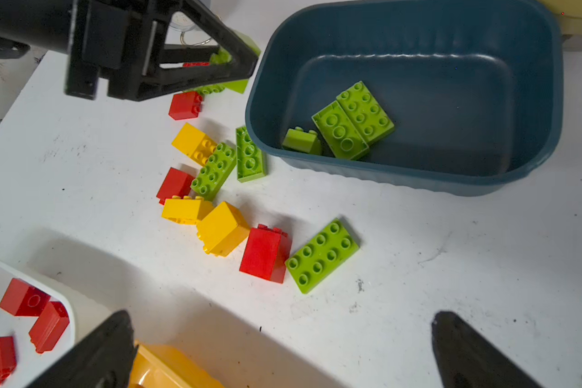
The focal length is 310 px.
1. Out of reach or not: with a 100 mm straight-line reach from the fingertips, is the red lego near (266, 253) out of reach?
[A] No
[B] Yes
[B] Yes
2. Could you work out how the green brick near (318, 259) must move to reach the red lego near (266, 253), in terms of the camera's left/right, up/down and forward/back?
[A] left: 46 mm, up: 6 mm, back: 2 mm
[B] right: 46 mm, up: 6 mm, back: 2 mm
[A] left: 46 mm, up: 6 mm, back: 2 mm
